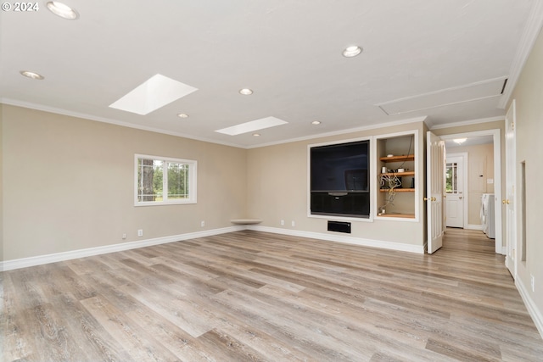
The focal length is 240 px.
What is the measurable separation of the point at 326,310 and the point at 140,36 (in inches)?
117

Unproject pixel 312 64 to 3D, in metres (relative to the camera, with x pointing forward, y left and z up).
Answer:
(2.57, -0.44, 1.23)

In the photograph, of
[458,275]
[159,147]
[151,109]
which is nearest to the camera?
[458,275]

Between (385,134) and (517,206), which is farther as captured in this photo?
(385,134)

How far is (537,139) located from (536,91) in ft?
1.37

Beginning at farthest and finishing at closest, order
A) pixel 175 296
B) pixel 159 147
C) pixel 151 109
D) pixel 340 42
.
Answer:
pixel 159 147 > pixel 151 109 > pixel 175 296 > pixel 340 42

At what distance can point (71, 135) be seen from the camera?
412cm

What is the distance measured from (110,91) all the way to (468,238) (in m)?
7.77

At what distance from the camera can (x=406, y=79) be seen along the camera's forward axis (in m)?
2.89

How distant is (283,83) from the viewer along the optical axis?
3.03 meters

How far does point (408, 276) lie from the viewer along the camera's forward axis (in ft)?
10.5

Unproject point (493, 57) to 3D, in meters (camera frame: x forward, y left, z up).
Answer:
(2.40, -2.19, 1.22)

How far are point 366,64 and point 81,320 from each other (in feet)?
12.0

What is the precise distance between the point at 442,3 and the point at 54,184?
5371 mm

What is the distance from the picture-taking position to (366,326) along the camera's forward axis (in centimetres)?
203

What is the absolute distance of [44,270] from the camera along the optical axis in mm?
3438

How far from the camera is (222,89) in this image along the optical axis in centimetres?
319

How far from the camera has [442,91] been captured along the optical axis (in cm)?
320

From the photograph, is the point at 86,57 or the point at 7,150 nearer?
the point at 86,57

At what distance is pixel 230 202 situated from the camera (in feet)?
22.0

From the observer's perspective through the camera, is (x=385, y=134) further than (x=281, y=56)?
Yes

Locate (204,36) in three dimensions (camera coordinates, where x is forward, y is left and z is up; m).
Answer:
(2.10, 0.58, 1.25)

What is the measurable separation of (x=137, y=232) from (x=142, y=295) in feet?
8.38
